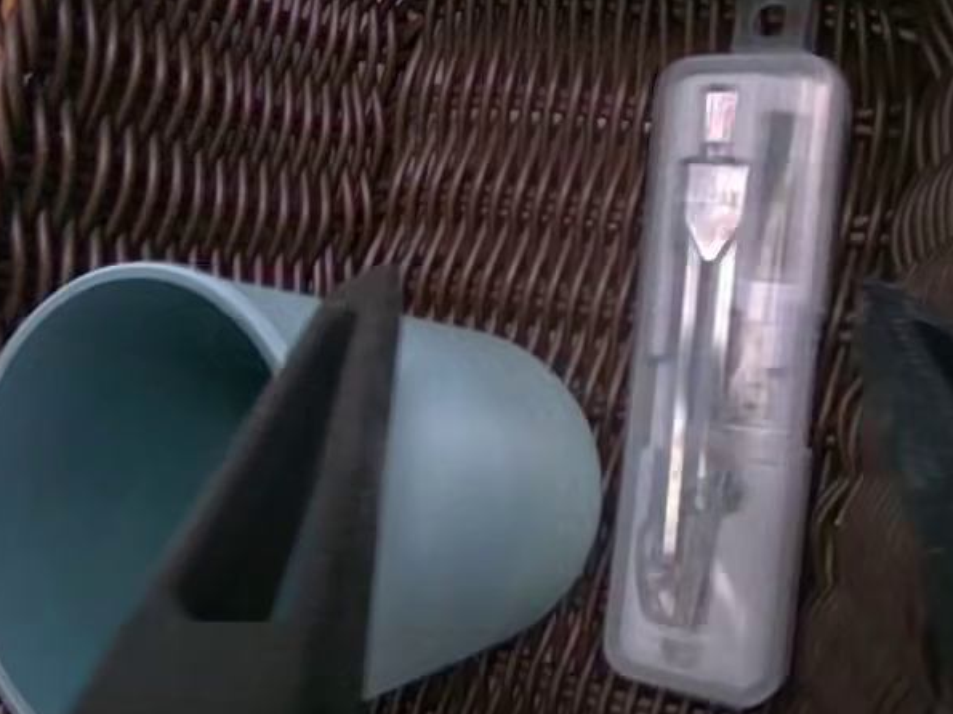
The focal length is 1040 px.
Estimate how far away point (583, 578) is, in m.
0.238
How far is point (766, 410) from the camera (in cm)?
21.3
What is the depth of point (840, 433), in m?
0.214
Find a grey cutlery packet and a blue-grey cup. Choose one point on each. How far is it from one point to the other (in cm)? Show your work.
Grey cutlery packet: pixel (731, 393), depth ~ 21.5 cm
Blue-grey cup: pixel (478, 490), depth ~ 17.4 cm
Offset across the image ~ 5.1 cm
Depth offset = 21.5 - 17.4 = 4.1 cm
Straight-line distance = sqrt(offset across the image**2 + depth offset**2) = sqrt(5.1**2 + 4.1**2) = 6.5 cm
